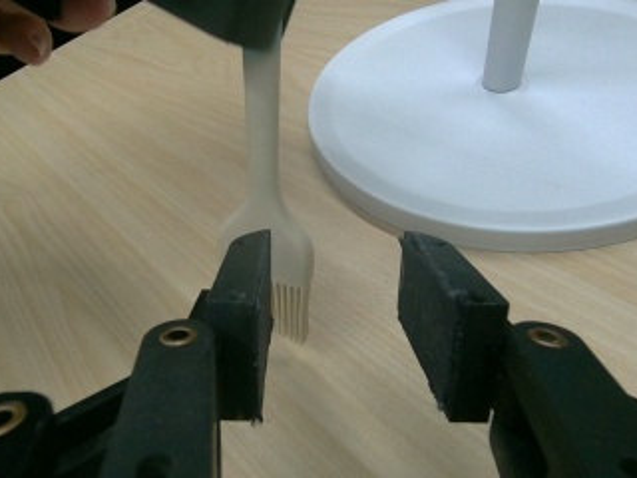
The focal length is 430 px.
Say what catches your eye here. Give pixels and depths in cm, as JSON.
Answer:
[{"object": "bristles", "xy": [289, 307], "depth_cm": 15.8}]

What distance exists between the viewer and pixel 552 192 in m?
0.180

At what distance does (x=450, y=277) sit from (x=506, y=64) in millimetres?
178

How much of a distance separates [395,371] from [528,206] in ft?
0.283

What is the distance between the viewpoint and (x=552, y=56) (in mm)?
238

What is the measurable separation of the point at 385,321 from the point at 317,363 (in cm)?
3.1

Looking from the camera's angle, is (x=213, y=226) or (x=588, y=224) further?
(x=213, y=226)

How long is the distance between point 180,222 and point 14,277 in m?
0.092

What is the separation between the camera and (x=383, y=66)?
26.4 cm

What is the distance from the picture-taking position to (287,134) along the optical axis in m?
0.256

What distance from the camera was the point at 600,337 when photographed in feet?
0.497

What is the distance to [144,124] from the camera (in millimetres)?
293

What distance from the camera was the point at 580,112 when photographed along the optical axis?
0.207 meters

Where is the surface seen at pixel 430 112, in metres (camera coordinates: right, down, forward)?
(0.058, -0.066, 0.228)

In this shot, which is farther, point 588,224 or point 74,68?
point 74,68

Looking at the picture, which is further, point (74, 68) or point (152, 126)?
point (74, 68)

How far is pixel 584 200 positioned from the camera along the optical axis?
0.575 feet

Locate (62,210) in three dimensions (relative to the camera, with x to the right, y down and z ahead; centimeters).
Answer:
(-15.2, -1.7, 24.9)
